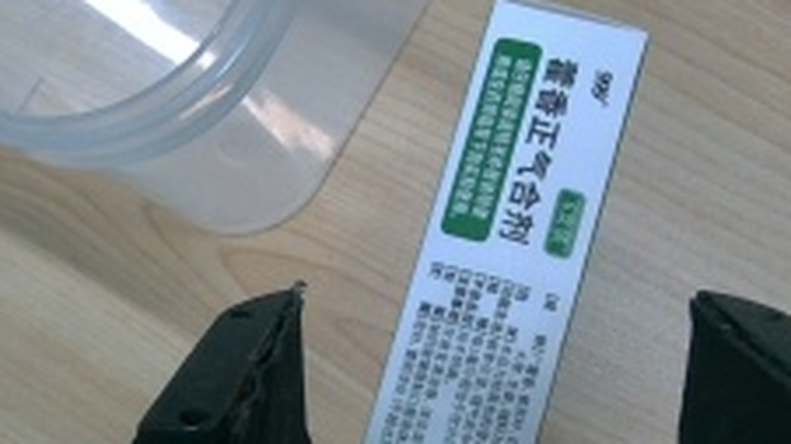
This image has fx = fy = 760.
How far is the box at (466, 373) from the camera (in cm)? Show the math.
Physical size ≈ 2.7 cm
Opposite edges: (389, 351), (547, 396)
Apparent size = √((547 − 389)² + (396 − 351)²) = 164 px
Distance = focal length × physical size ÷ apparent size = 760 × 2.7 ÷ 164 = 12.5 cm
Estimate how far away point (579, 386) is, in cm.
21.6
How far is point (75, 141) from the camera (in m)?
0.12
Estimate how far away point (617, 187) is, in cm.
22.2
